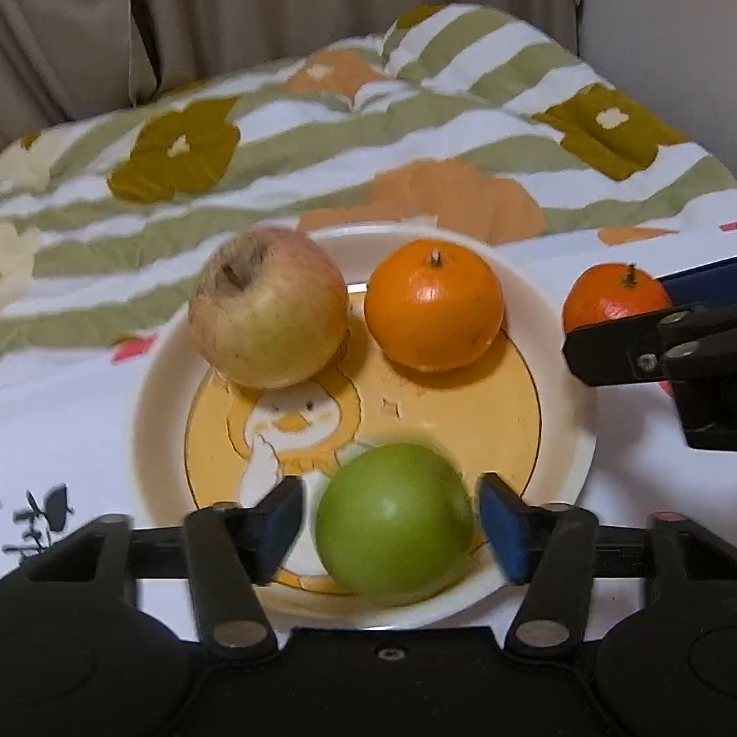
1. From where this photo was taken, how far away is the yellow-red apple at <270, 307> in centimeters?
19.5 centimeters
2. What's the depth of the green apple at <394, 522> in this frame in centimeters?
12.5 centimeters
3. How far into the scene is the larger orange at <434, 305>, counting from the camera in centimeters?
20.7 centimeters
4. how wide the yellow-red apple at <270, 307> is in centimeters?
6.8 centimeters
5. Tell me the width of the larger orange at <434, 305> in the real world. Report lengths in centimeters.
5.9 centimeters
